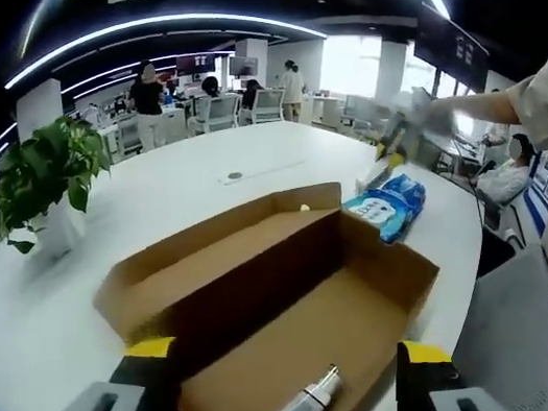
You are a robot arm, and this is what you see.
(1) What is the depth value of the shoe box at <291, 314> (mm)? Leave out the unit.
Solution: 242
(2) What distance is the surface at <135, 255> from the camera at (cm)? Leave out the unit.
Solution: 26.6
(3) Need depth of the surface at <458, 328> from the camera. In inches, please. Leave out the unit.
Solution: 7.7
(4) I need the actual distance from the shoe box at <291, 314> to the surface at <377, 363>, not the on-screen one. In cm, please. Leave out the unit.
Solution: 12.1
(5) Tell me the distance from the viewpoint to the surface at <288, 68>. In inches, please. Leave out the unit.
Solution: 119.8
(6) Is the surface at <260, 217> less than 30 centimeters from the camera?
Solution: No.
